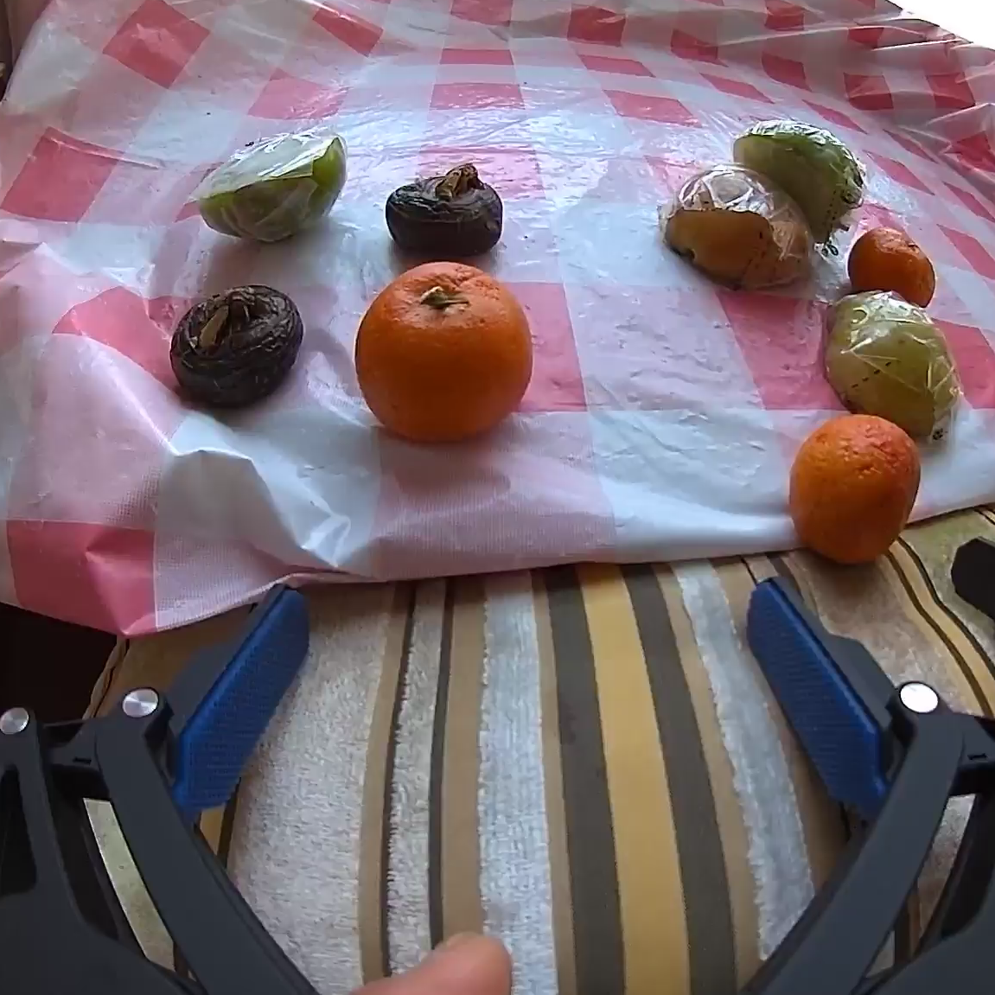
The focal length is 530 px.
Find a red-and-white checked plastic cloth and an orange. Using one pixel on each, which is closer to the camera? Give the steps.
Red-and-white checked plastic cloth: at (591, 52), depth ≈ 37.9 cm
Orange: at (443, 345), depth ≈ 11.3 cm
Compare the depths: 11.3 < 37.9
Closer: orange
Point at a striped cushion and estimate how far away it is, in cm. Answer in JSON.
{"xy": [563, 762], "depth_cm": 8.9}
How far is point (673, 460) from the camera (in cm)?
14.0
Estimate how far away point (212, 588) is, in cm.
9.9
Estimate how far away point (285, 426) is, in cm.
13.3
